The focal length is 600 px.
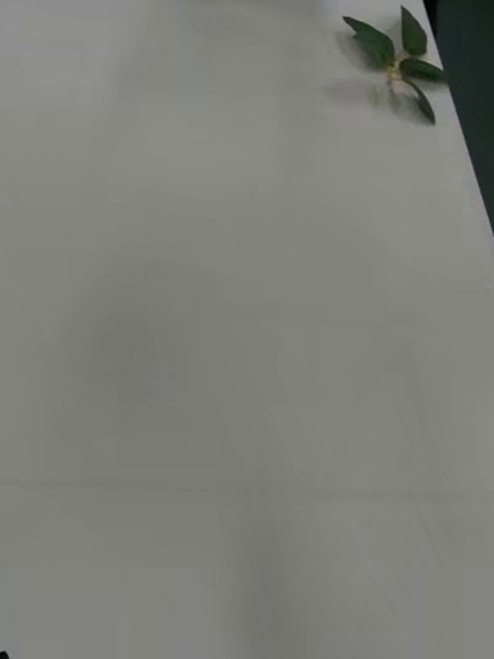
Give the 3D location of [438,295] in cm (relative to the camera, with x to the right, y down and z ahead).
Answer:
(12.3, -2.2, 38.4)

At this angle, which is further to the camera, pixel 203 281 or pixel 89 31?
pixel 89 31

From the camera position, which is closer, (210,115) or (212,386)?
(212,386)

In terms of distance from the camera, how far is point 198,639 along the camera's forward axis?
24.6 cm

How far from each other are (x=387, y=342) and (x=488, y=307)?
0.085m

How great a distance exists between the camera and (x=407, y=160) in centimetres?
45.3

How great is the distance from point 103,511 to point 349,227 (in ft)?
0.782

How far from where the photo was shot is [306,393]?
0.323 meters

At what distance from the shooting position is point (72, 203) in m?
0.365

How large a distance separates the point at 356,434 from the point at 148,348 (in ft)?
0.391

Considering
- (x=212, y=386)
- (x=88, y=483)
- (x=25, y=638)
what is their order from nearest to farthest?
(x=25, y=638), (x=88, y=483), (x=212, y=386)

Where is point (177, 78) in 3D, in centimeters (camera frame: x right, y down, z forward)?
(-4.9, -17.9, 44.7)

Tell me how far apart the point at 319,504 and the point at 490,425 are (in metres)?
0.119

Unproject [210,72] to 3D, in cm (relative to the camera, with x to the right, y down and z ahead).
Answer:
(-2.6, -18.9, 46.0)

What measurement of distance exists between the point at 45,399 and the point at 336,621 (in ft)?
0.563

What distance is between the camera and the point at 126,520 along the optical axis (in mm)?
269

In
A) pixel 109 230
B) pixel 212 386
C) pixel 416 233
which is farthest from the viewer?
pixel 416 233

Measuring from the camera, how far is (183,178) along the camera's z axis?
39.3 centimetres

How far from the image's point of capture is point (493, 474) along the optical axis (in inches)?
12.53

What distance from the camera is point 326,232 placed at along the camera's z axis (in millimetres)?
394

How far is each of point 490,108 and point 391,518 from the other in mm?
1904

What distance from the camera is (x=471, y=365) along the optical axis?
358 mm

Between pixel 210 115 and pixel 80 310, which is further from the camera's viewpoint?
pixel 210 115
